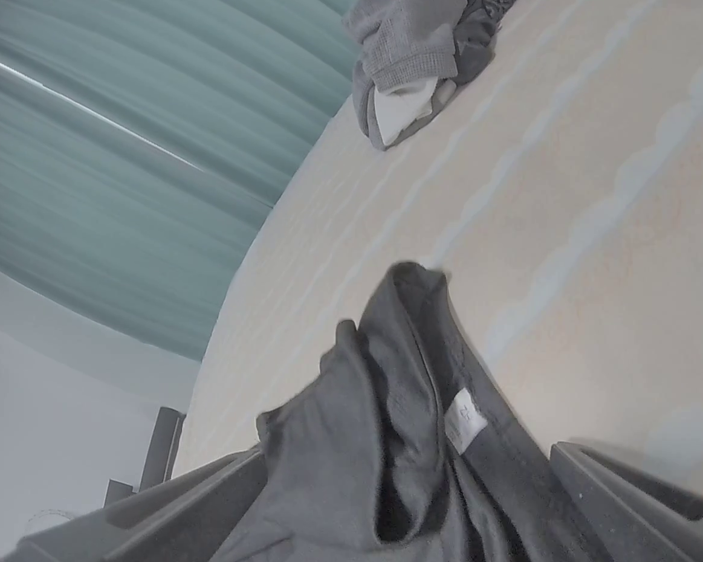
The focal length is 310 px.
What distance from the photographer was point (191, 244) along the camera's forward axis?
186.6 cm

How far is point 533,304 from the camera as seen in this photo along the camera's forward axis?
0.368 ft

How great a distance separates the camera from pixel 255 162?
5.195ft

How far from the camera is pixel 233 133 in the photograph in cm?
148.0

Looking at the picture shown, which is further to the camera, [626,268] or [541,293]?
[541,293]

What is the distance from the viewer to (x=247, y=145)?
1.521 metres

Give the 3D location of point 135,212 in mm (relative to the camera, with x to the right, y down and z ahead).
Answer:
(-1301, -412, 1697)

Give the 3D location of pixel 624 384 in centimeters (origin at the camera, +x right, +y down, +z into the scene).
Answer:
(8.1, 3.1, 6.9)

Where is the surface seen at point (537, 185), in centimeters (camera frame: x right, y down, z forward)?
(9.0, -4.9, 13.5)

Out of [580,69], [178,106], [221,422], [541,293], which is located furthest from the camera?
[178,106]

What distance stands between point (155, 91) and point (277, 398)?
66.84 inches

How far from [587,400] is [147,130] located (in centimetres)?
194.1

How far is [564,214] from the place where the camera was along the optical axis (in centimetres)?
11.4

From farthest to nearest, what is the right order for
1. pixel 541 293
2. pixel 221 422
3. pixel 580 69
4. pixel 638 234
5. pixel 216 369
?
pixel 216 369
pixel 221 422
pixel 580 69
pixel 541 293
pixel 638 234

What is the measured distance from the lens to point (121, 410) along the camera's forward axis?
6.836 feet

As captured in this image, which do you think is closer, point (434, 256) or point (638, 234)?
point (638, 234)

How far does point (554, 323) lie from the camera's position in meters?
0.100

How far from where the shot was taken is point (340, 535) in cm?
12.1

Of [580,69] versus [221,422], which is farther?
[221,422]

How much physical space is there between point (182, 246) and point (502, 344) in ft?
6.859

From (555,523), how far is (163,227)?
2.131m

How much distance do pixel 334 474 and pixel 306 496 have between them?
0.109ft

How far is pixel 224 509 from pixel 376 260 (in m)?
0.203
